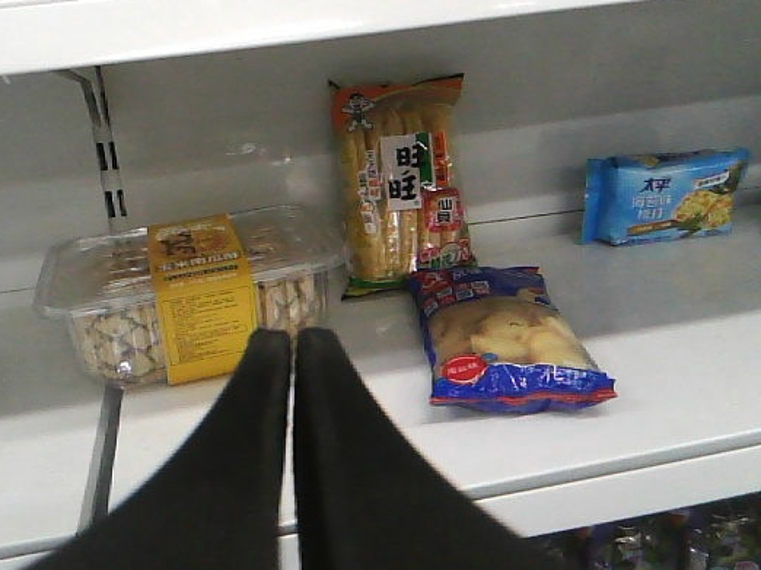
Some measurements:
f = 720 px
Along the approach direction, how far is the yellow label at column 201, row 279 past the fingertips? About 14.5 in.
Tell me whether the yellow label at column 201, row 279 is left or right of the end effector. Left.
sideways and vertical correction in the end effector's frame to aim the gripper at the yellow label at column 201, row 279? Left: 2.6 in, then down: 6.7 in.
